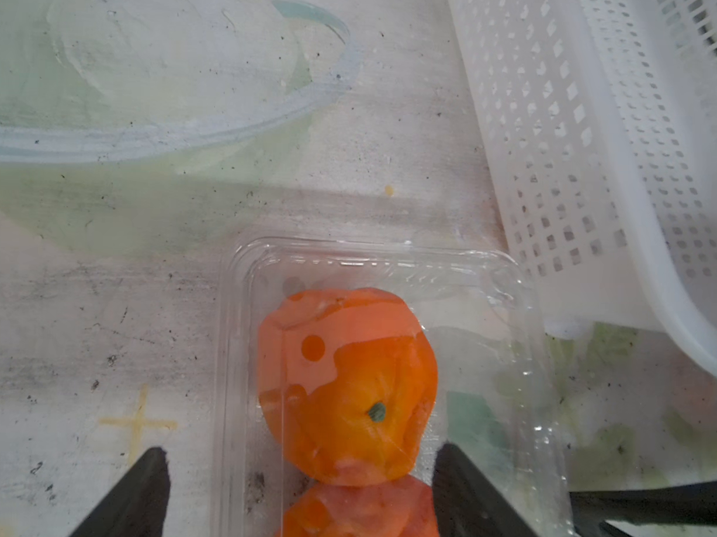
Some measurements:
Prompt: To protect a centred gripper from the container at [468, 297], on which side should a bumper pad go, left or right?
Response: right

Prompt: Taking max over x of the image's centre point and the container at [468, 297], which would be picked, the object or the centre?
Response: the object

